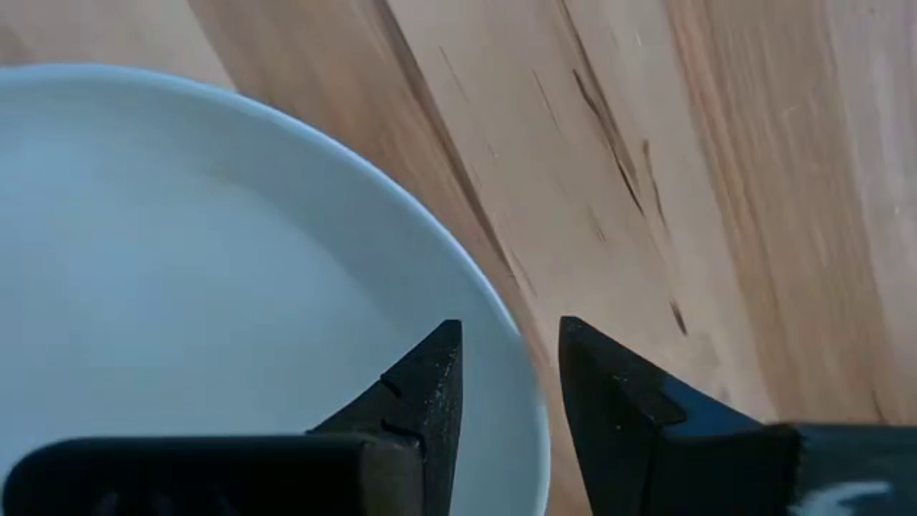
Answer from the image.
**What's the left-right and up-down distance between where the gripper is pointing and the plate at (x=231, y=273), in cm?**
7.8 left / 0.6 up

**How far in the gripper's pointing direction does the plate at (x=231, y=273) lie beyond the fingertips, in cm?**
2.6

